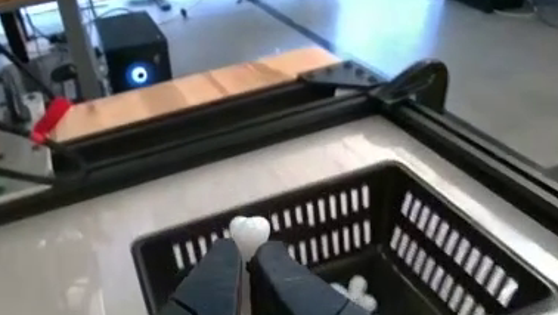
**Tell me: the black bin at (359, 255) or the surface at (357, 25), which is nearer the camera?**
black bin at (359, 255)

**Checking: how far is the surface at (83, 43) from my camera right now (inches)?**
53

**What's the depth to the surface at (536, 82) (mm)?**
2353

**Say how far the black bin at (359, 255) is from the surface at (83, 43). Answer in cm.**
129

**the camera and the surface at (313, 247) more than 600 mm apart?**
No.

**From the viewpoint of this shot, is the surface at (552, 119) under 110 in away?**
Yes.

